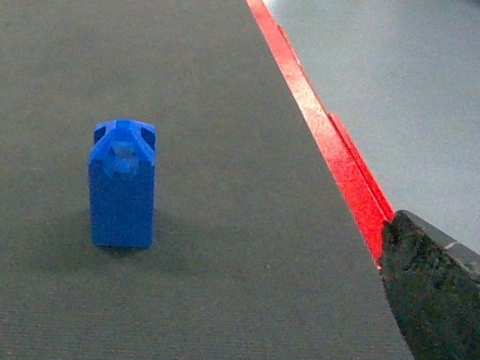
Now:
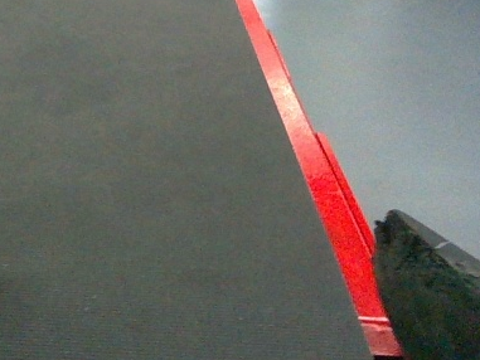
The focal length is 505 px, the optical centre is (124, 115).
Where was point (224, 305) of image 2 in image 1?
[254, 256]
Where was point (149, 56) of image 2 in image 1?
[166, 47]
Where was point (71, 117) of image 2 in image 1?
[96, 99]
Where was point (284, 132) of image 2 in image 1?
[299, 113]
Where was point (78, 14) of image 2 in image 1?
[95, 10]
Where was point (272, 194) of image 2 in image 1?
[292, 165]
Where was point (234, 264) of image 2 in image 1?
[260, 223]
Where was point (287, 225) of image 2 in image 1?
[308, 191]
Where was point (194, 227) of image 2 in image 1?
[221, 192]
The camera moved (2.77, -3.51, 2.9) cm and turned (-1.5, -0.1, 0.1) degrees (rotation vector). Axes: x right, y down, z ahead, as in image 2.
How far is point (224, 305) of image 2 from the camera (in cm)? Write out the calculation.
Same point in image 1: (254, 256)
Lens distortion: small
With the camera's turn undone = (254, 256) rotated by (1.5, 0.1, -0.1) degrees = (254, 242)
Disparity in y = 242 - 305 = -63 px
Pixels from centre = 242 - 115 = 127 px
Depth = (focal length * move down - pixels from centre * move ahead) / disparity = (505 * (-3.51) - 127 * 2.9) / (-63) = (-1772.55 - 368.3) / (-63) = -2140.85 / (-63) = 34.0 cm
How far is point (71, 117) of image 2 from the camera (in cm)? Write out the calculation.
Same point in image 1: (96, 99)
Lens distortion: small
With the camera's turn undone = (96, 99) rotated by (1.5, 0.1, -0.1) degrees = (97, 86)
Disparity in y = 86 - 117 = -31 px
Pixels from centre = 86 - 115 = -29 px
Depth = (focal length * move down - pixels from centre * move ahead) / disparity = (505 * (-3.51) - (-29) * 2.9) / (-31) = (-1772.55 - (-84.1)) / (-31) = -1688.45 / (-31) = 54.5 cm
